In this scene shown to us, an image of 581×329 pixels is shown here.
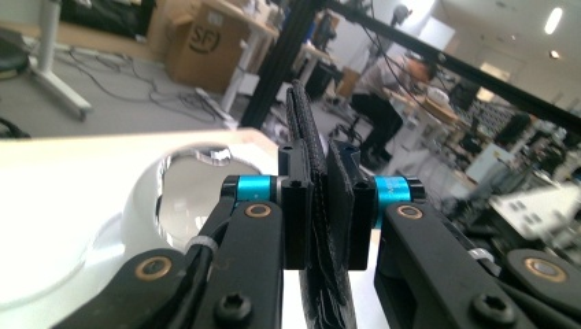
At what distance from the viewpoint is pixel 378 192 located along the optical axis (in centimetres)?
8.6

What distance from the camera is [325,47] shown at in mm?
3197

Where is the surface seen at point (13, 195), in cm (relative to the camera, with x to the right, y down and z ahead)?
(-24.8, 2.7, 26.4)

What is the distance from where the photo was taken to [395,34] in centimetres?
97.6

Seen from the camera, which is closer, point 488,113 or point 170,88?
point 170,88

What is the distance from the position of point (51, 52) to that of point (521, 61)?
5243 mm

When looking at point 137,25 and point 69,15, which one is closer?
point 69,15

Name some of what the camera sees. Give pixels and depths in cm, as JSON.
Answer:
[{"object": "wallet", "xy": [319, 226], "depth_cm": 9.7}]

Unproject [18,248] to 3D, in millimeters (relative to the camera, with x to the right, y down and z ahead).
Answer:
(-210, 65, 228)

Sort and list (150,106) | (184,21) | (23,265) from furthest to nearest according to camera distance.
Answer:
(184,21)
(150,106)
(23,265)

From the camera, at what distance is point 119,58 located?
2.21 m

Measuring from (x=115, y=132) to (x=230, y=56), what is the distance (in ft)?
4.19

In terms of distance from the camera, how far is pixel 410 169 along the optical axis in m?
2.86

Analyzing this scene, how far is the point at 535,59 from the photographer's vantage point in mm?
4056

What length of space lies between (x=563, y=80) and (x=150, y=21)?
4941 millimetres

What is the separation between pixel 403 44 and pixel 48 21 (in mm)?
1567

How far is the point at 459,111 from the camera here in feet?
7.73

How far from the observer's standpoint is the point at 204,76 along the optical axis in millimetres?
2415
